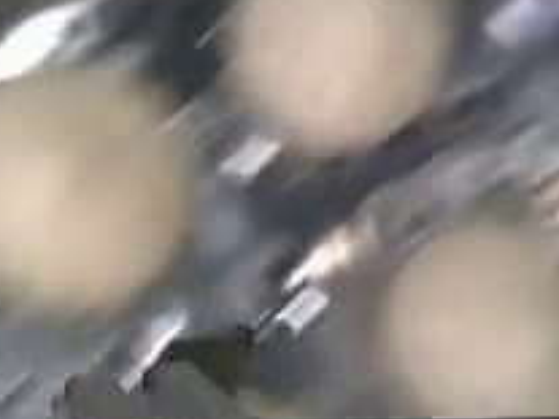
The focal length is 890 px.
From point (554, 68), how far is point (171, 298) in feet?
0.513

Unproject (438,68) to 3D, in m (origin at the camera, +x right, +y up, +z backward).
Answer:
(0.057, 0.050, -0.311)

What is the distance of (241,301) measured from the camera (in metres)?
0.302

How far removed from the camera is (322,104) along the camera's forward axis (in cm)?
30.3

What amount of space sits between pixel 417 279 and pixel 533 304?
0.039m

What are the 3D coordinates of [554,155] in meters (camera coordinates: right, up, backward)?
(0.100, 0.020, -0.314)

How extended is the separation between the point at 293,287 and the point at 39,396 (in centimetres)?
8.5

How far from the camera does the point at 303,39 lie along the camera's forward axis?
11.81 inches

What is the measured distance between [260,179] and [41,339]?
8.6cm

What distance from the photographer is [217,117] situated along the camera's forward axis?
0.314 metres

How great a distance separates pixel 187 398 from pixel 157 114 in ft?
0.382

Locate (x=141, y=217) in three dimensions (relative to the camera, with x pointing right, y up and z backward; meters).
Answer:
(-0.039, -0.002, -0.265)

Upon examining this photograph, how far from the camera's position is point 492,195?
12.41 inches

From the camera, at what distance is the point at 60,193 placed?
0.255 metres

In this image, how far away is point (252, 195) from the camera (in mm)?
309

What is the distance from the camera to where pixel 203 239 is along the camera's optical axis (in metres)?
0.303

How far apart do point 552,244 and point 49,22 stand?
186 mm

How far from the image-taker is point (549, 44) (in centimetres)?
31.0
